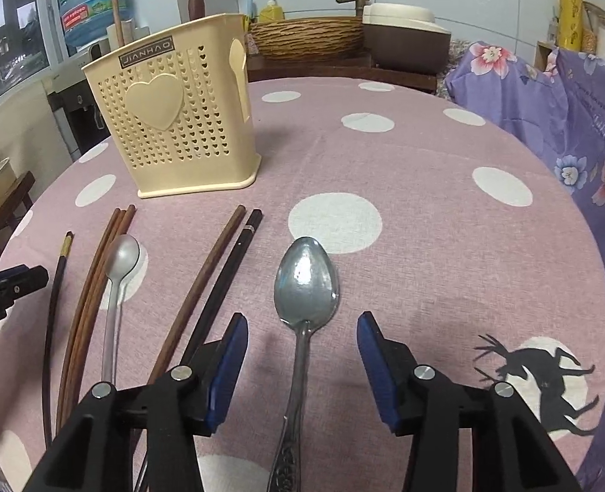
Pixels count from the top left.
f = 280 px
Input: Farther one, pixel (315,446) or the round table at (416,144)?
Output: The round table at (416,144) lies farther out.
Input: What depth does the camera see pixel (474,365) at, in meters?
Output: About 0.123 m.
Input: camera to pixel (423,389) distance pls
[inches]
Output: Looks like 2.7 in.
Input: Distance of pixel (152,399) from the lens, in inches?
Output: It's about 2.4 in away.
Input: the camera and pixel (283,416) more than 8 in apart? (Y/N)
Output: N
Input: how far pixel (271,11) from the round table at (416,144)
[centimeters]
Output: Close to 102.9 cm.
